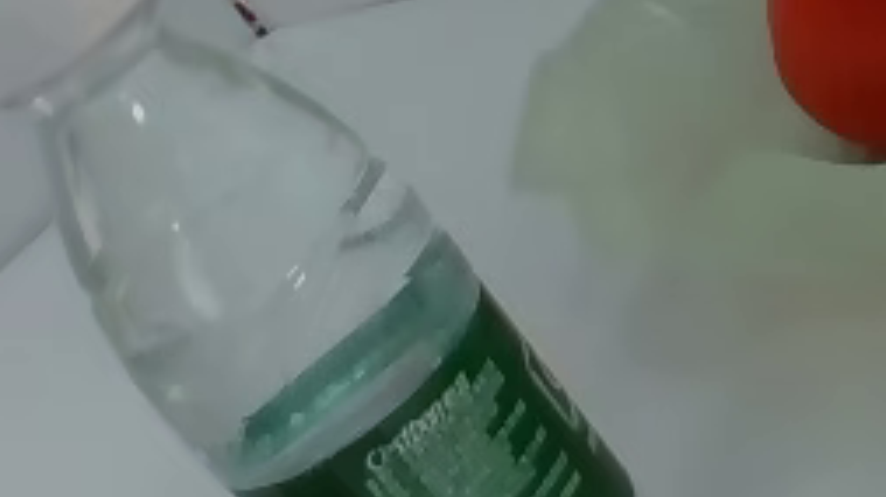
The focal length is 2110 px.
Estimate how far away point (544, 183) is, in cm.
50.1
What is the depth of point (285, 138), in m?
0.367
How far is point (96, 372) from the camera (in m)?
0.741
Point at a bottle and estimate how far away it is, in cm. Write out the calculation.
Pixel: (379, 411)
Endpoints: (186, 442), (442, 229)
Apparent size = √((442 - 186)² + (442 - 229)²) = 333 px
Real size ≈ 5.8 cm
Depth = focal length · real size / apparent size = 2110 · 5.8 / 333 = 36.8 cm
